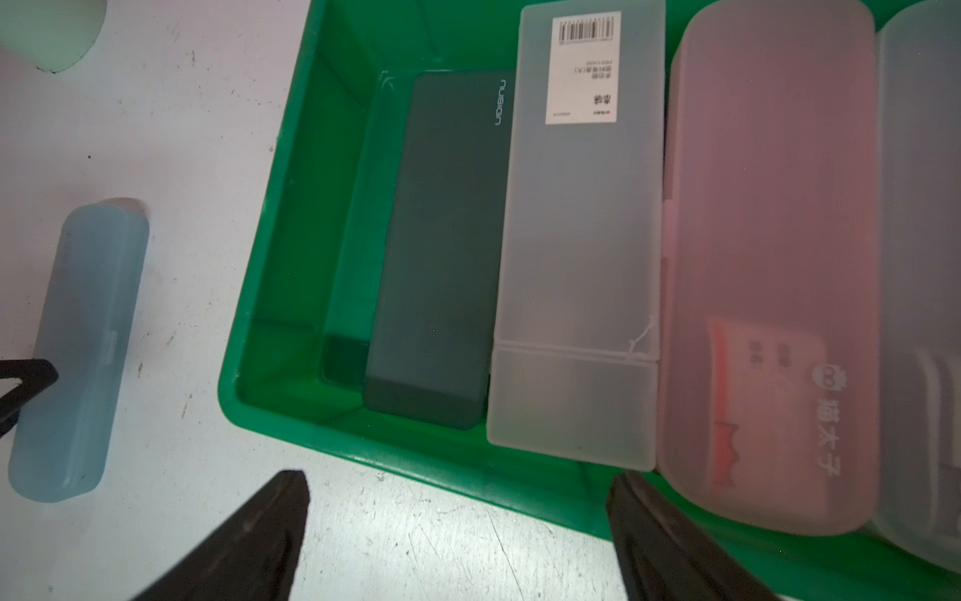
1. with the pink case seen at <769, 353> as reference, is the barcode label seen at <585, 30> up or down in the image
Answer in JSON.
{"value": "up"}
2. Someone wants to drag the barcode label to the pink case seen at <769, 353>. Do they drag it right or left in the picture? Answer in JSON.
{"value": "right"}
